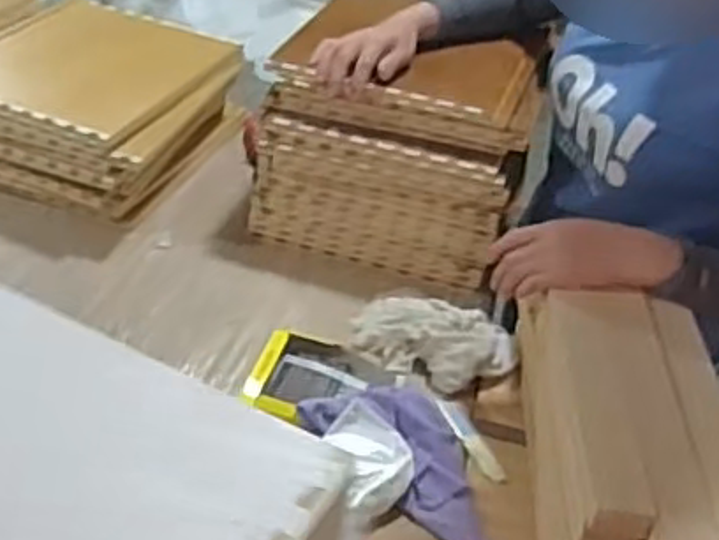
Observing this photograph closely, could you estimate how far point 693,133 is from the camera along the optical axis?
36.67 inches

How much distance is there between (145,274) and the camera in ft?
3.508

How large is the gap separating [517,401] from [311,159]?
0.347m

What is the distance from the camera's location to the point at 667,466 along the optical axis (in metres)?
0.737

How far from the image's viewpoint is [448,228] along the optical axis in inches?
43.43

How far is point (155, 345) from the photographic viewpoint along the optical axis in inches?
38.93

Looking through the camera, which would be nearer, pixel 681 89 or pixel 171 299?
pixel 681 89

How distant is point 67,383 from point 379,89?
25.20 inches

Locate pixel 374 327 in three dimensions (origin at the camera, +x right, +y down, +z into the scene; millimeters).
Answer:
(15, 60, 1032)

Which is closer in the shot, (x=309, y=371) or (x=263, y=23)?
(x=309, y=371)

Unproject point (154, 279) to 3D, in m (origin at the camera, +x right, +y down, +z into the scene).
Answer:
(-0.225, 0.010, 1.063)

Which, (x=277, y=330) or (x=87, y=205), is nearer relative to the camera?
(x=277, y=330)

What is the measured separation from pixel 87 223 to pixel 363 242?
12.71 inches

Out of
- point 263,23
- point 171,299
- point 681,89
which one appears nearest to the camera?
point 681,89

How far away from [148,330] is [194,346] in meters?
0.053

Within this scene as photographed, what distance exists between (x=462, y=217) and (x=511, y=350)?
15.6 cm

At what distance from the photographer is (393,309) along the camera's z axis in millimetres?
1052

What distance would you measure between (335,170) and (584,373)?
406 mm

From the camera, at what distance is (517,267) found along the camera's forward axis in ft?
3.069

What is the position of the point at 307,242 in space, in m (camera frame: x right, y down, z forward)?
(-0.061, -0.032, 1.149)

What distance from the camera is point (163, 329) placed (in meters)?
1.006

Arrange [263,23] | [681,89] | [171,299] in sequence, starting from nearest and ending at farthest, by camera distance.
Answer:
[681,89] → [171,299] → [263,23]

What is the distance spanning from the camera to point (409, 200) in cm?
109.3
